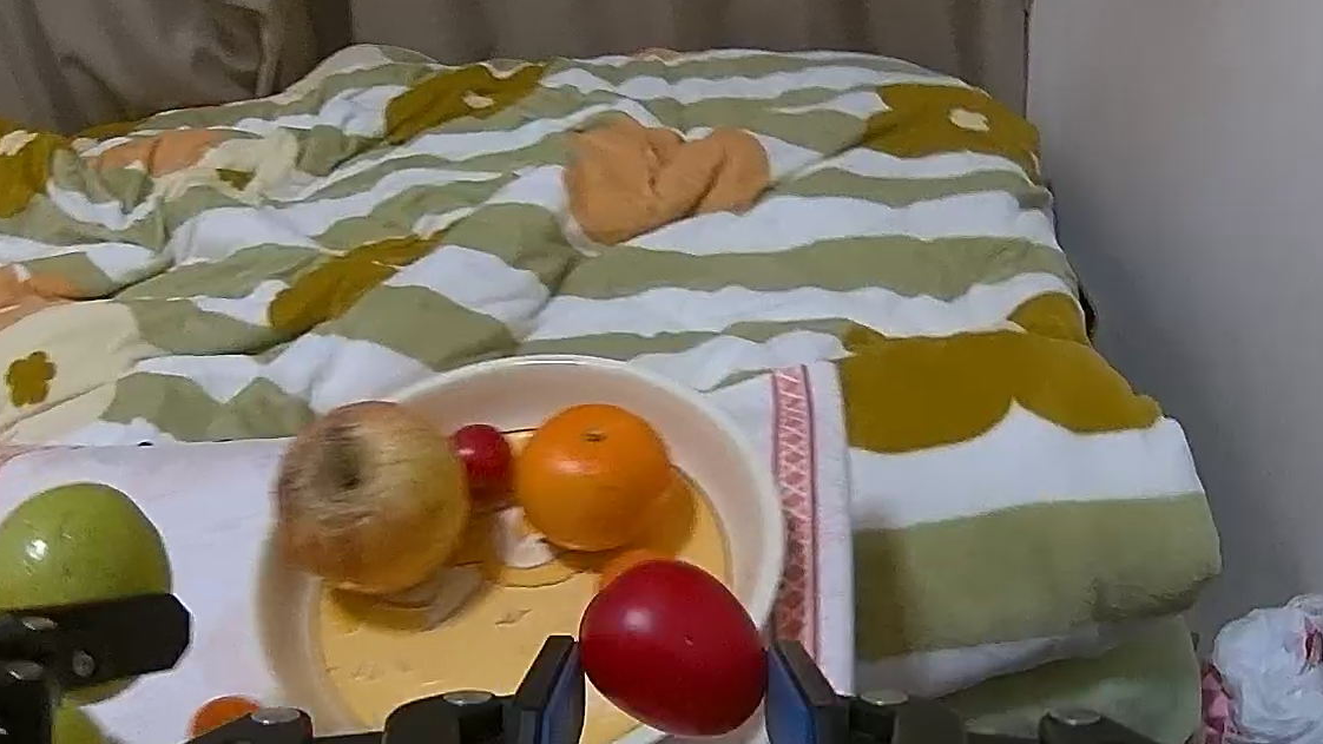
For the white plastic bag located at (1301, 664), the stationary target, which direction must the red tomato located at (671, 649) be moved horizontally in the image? Right
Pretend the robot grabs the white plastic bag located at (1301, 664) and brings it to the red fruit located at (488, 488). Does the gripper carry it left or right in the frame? Left
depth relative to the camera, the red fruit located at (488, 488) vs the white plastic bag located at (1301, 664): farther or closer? Closer
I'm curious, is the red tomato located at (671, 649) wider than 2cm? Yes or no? Yes
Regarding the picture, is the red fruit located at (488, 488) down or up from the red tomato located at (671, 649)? Up
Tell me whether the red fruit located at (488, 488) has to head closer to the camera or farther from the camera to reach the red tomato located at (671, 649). Closer
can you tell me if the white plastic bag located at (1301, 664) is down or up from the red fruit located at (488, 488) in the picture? Down
